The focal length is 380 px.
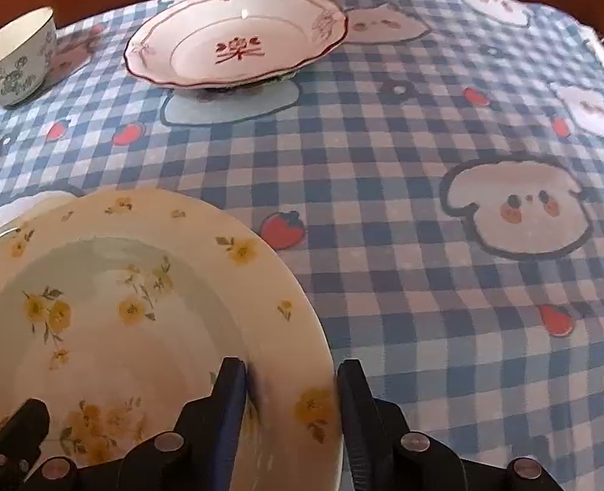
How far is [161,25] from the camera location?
277 millimetres

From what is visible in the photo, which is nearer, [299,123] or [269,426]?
[269,426]

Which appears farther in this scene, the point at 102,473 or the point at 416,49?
the point at 416,49

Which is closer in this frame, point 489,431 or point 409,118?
point 489,431

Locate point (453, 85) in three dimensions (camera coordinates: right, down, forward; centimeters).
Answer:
(12.1, -13.0, 26.7)

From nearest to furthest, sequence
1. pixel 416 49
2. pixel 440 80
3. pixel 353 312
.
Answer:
pixel 353 312 < pixel 440 80 < pixel 416 49

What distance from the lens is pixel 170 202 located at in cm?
14.3

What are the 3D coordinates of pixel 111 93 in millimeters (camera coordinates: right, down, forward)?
(-160, -133, 273)

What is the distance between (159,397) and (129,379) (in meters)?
0.016

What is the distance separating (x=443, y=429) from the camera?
14.8 centimetres

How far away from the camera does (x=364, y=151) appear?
0.228 metres

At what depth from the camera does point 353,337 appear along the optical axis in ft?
0.527

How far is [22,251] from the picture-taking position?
0.137m

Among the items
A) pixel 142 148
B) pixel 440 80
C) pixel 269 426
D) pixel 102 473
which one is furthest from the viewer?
pixel 440 80

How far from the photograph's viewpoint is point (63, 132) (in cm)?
25.2

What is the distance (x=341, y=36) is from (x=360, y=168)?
0.351 feet

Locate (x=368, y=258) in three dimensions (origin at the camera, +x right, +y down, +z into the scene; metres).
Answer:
(0.034, 0.007, 0.191)

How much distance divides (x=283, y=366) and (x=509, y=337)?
4.61 inches

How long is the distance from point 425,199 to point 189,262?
5.54 inches

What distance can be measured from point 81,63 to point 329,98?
0.880 feet

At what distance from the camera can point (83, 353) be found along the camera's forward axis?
138 millimetres

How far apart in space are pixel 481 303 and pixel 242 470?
0.136m

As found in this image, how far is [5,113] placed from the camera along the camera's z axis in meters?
0.282
